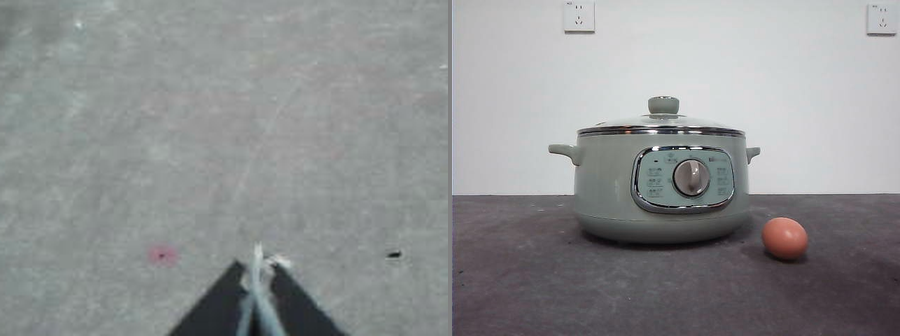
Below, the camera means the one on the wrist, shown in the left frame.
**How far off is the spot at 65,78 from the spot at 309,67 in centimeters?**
Roughly 12.7 cm in a straight line.

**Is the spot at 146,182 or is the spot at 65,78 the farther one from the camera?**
the spot at 65,78

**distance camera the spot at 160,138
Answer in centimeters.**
It's about 35.5 cm away.

